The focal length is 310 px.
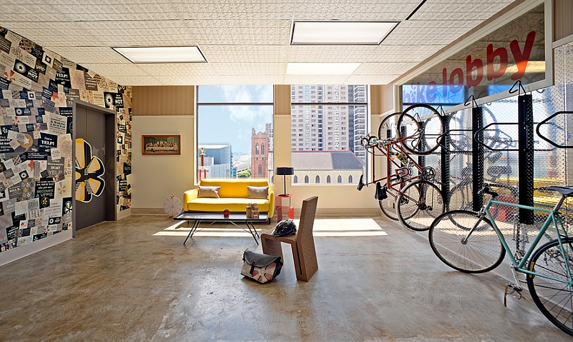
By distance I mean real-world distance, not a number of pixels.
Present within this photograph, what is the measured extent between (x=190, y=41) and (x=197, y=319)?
3234 millimetres

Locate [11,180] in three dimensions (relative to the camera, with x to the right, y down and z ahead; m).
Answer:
(-3.37, 0.12, 3.75)

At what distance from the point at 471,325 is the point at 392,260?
1.50m

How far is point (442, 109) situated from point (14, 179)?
5.62m

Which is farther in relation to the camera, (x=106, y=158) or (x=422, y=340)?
(x=106, y=158)

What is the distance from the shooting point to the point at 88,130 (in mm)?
5668

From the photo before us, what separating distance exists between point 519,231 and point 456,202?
106cm

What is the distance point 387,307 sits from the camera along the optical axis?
2.58 m

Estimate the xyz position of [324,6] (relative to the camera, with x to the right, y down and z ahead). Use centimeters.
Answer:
(37, -162, 302)

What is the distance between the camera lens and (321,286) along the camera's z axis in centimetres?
302

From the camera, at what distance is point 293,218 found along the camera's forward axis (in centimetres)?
646

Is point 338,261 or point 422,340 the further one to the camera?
point 338,261

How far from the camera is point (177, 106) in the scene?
6.94 metres

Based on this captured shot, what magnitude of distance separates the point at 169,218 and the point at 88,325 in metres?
4.33

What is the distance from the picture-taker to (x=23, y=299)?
108 inches

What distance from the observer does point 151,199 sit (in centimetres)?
695

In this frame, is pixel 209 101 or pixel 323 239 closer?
pixel 323 239

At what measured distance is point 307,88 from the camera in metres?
6.95

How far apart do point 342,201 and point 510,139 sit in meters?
4.06

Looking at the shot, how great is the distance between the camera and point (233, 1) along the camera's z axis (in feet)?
9.60

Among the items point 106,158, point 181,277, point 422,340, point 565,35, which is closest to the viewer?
point 422,340

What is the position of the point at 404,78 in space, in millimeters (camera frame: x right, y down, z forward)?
(2122, -1670, 5504)

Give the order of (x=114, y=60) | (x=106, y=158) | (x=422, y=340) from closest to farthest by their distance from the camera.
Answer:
(x=422, y=340), (x=114, y=60), (x=106, y=158)
